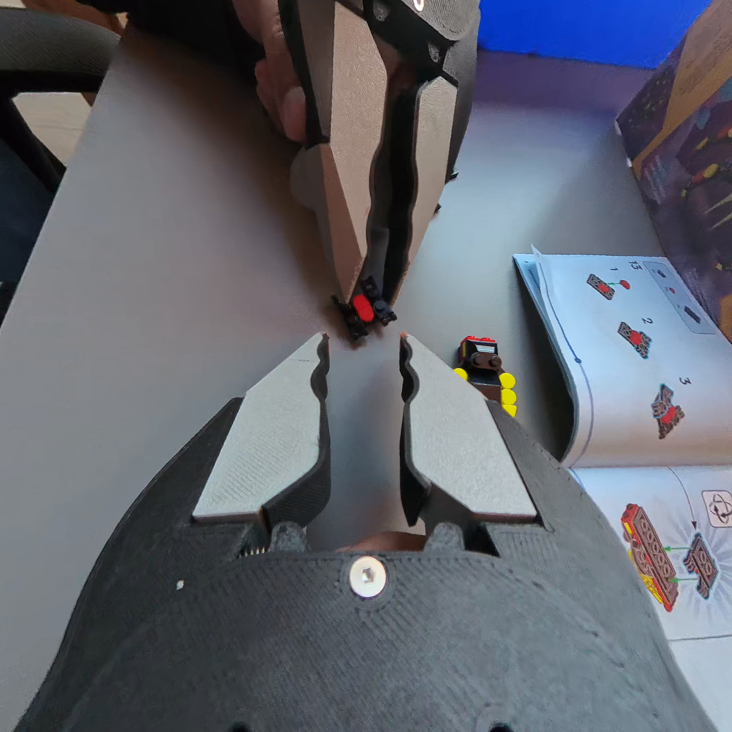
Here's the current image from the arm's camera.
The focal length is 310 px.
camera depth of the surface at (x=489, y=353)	15 cm
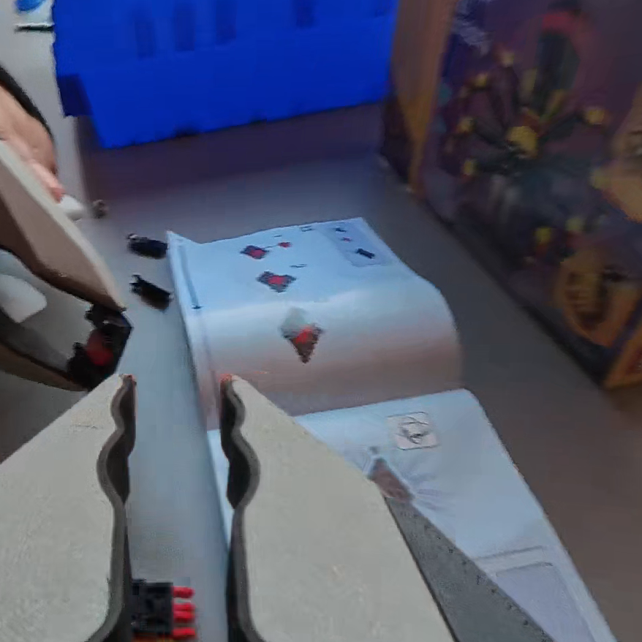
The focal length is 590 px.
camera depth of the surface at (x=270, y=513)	9 cm
